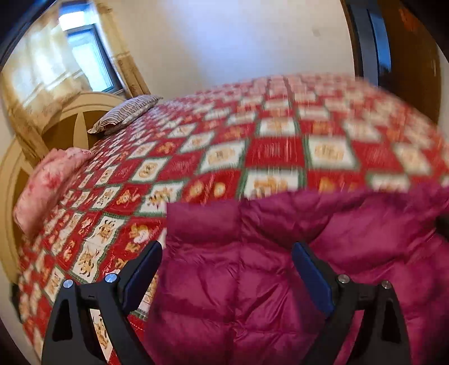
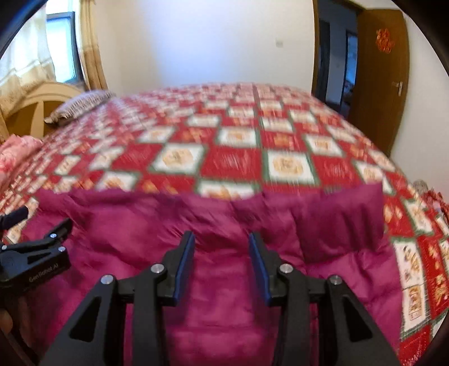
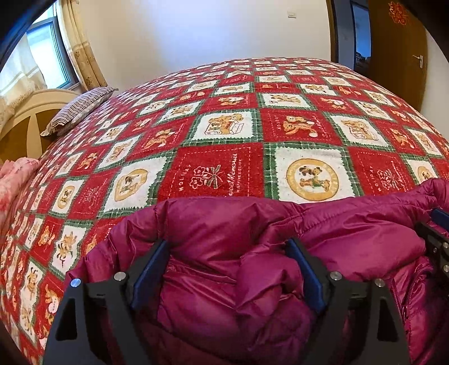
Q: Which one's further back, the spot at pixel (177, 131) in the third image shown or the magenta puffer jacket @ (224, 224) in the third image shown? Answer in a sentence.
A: Of the spot at pixel (177, 131) in the third image shown and the magenta puffer jacket @ (224, 224) in the third image shown, the more distant from the viewpoint is the spot at pixel (177, 131) in the third image shown.
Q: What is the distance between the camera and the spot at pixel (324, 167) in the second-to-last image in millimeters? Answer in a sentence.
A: The image puts the spot at pixel (324, 167) in the second-to-last image at a depth of 263 mm.
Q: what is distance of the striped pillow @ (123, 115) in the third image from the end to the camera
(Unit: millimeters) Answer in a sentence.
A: The distance between the lens and the striped pillow @ (123, 115) in the third image from the end is 985 mm.
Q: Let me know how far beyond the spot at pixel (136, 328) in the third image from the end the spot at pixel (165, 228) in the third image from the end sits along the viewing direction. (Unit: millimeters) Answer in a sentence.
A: From the viewpoint, the spot at pixel (165, 228) in the third image from the end is farther than the spot at pixel (136, 328) in the third image from the end by approximately 101 mm.
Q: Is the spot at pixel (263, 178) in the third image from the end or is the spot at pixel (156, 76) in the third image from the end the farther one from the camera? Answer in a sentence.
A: Of the spot at pixel (263, 178) in the third image from the end and the spot at pixel (156, 76) in the third image from the end, the one sitting further away is the spot at pixel (156, 76) in the third image from the end.
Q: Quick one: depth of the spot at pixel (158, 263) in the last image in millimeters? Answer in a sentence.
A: The z-distance from the camera to the spot at pixel (158, 263) in the last image is 87 mm.
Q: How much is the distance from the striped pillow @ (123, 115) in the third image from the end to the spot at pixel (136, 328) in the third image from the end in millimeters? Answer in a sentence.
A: Between the striped pillow @ (123, 115) in the third image from the end and the spot at pixel (136, 328) in the third image from the end, the distance is 1282 mm.
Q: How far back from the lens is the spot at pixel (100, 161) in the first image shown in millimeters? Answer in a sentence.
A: Relative to the camera, the spot at pixel (100, 161) in the first image shown sits at a depth of 594 mm.
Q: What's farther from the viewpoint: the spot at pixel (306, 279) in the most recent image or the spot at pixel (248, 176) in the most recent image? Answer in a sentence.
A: Out of the spot at pixel (306, 279) in the most recent image and the spot at pixel (248, 176) in the most recent image, the one further from the camera is the spot at pixel (248, 176) in the most recent image.
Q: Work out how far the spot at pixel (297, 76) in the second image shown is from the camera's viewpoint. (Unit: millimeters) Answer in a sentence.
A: From the lens, the spot at pixel (297, 76) in the second image shown is about 1554 mm away.
